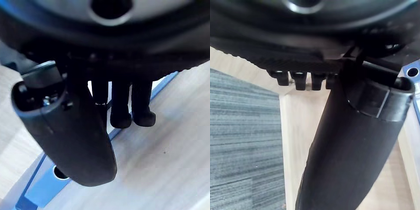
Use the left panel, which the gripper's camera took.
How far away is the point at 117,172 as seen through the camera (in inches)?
5.62

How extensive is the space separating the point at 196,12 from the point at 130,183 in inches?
5.00

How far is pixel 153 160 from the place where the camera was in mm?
117

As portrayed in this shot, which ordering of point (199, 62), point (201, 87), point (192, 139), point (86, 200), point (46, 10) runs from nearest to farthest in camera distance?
1. point (46, 10)
2. point (199, 62)
3. point (192, 139)
4. point (201, 87)
5. point (86, 200)

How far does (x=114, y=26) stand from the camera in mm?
42

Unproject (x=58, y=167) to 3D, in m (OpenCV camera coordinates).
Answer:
(-0.024, 0.032, 0.067)

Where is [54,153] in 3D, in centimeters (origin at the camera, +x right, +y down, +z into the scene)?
(-2.3, 2.2, 6.0)

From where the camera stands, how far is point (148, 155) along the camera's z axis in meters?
0.126

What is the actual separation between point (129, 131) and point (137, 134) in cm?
1.7

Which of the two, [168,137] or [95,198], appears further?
[95,198]

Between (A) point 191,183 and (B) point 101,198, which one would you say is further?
(B) point 101,198

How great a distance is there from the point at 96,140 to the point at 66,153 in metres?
0.015

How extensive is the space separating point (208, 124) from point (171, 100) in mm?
57

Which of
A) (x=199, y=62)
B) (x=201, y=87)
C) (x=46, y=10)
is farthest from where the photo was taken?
(x=201, y=87)

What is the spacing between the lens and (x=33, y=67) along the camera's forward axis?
4.7 centimetres

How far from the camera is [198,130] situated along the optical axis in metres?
0.103

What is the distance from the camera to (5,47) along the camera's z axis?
4.7 centimetres

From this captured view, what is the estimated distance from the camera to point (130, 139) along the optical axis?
0.545 ft

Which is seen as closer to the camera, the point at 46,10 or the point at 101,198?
the point at 46,10

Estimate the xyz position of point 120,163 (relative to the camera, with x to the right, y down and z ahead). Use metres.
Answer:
(0.017, 0.066, 0.150)

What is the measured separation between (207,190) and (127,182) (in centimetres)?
6.6

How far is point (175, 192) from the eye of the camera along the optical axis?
86 millimetres

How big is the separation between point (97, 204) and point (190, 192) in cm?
9.6
